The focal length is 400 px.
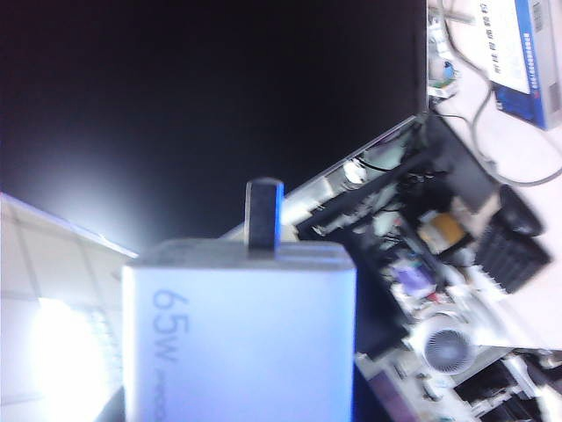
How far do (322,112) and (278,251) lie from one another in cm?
26.7

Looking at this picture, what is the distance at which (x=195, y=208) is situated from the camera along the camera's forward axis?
1.168 feet

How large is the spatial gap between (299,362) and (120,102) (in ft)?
0.727

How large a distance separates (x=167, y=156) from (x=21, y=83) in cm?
10.4

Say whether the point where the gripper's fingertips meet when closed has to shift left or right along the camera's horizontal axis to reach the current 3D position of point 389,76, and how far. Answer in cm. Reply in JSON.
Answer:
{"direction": "right", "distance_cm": 9.8}

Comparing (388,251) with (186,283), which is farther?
(388,251)

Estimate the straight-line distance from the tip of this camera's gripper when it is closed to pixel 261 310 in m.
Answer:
0.028

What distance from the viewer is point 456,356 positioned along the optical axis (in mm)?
1445

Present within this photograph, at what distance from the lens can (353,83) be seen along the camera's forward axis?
329mm

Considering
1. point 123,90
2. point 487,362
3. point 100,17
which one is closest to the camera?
point 100,17

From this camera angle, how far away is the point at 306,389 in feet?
0.254

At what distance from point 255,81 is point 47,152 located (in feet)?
0.468

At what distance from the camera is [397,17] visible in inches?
11.69

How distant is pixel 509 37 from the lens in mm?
489

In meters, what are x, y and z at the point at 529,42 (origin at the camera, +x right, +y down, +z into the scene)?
(0.283, -0.193, 0.463)

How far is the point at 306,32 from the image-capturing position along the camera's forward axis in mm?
271

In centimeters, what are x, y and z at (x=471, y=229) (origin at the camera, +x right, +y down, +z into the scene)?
(49.5, 5.2, 107.3)

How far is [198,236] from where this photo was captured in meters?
0.390

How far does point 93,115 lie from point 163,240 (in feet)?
0.488

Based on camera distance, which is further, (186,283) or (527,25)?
(527,25)

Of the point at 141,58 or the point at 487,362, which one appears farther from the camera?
the point at 487,362

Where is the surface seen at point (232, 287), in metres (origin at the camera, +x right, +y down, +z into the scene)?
(-0.010, 0.014, 0.074)

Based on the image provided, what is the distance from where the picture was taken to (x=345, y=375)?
79mm

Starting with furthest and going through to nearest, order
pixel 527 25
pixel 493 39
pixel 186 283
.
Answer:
pixel 493 39, pixel 527 25, pixel 186 283

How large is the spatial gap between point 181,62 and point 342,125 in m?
0.167

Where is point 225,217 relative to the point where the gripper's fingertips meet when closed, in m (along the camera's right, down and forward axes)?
(-0.050, -0.029, 0.291)

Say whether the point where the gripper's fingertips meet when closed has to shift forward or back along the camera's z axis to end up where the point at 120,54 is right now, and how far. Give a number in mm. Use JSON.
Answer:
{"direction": "forward", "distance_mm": 130}
